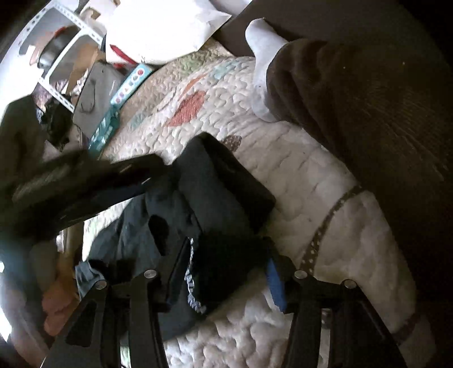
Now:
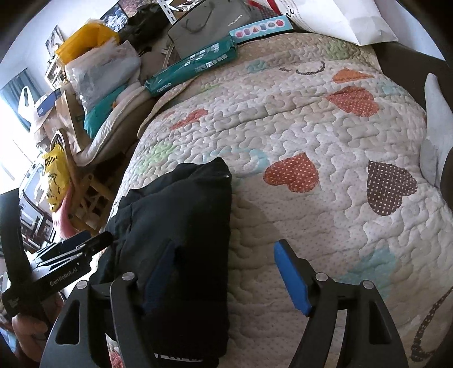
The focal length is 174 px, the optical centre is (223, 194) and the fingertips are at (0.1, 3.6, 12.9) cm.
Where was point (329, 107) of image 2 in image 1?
[168, 131]
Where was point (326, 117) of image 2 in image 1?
[167, 141]
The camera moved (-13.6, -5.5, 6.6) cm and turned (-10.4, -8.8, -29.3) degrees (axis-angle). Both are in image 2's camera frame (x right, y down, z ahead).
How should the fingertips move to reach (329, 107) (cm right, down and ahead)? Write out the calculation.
Same point in image 1: (168, 131)
Lens distortion: too large to triangulate
Estimated depth: about 20.5 cm
Right of the camera: about 16.1 cm
Down from the camera: about -13.4 cm
Offset = (right, down, depth) - fingertips = (16.1, -13.4, 20.5) - (0.1, 3.6, 12.9) = (16.0, -17.0, 7.6) cm
Between the fingers? no
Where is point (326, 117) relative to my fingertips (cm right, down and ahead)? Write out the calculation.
Same point in image 1: (167, 141)
Lens distortion: too large to triangulate
Estimated depth: about 20.3 cm
Right of the camera: about 14.9 cm
Down from the camera: about -11.3 cm
Offset = (right, down, depth) - fingertips = (14.9, -11.3, 20.3) - (0.1, 3.6, 12.9) = (14.8, -14.9, 7.4) cm
Between the fingers? no
